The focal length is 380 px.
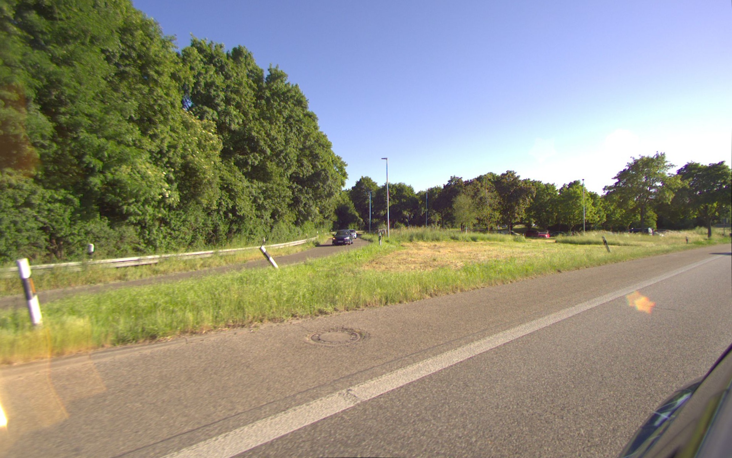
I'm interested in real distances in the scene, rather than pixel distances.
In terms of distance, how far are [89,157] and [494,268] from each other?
46.1ft

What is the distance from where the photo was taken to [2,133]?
11.8 meters

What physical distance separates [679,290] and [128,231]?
19.2 m

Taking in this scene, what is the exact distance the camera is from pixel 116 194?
15.5 m

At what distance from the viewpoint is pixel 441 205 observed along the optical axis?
77571 mm

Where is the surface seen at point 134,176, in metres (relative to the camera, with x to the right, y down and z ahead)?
(-9.32, -1.89, 15.54)

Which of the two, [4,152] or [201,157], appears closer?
[4,152]

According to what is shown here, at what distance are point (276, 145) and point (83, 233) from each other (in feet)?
52.4

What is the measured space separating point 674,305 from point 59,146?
19167 millimetres

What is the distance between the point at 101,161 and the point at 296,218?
29065mm

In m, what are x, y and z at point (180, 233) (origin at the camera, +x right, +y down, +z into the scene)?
(-9.24, 0.45, 19.40)

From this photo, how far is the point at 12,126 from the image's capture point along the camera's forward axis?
11072 mm

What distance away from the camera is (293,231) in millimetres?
39541

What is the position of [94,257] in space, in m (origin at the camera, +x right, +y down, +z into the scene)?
(-8.89, 1.03, 12.62)

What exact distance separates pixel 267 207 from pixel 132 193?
12820mm

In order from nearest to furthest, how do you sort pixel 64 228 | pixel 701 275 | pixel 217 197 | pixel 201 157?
pixel 701 275 → pixel 64 228 → pixel 201 157 → pixel 217 197

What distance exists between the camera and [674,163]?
195ft

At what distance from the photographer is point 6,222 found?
39.6 feet

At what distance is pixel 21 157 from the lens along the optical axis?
42.3 feet

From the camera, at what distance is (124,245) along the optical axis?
16.2 metres

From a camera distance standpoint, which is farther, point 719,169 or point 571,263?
point 719,169

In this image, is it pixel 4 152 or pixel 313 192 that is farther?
pixel 313 192

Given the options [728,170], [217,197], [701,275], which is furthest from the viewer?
[728,170]
